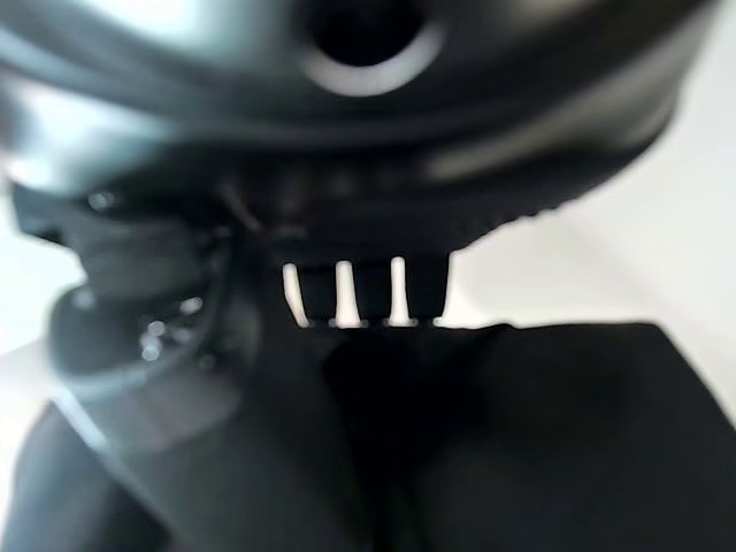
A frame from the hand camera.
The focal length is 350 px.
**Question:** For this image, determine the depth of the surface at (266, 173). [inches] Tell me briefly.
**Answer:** The surface at (266, 173) sits 2.5 in from the camera.

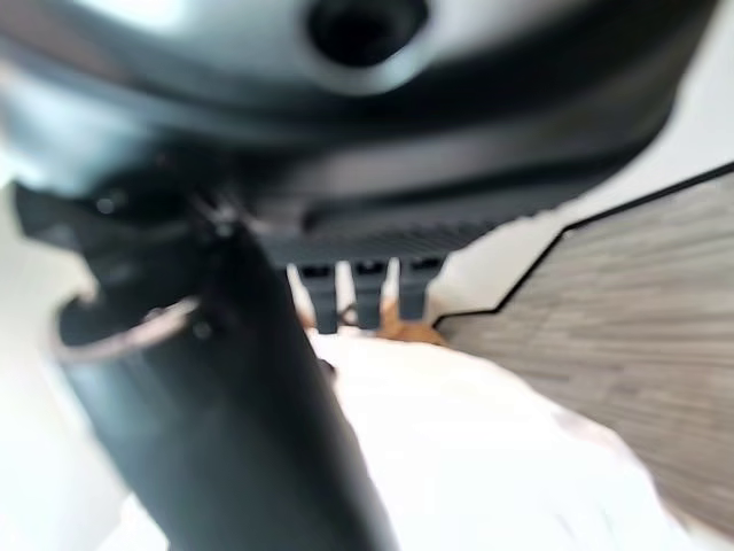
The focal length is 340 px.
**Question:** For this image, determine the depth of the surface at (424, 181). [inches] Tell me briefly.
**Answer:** The surface at (424, 181) sits 2.8 in from the camera.

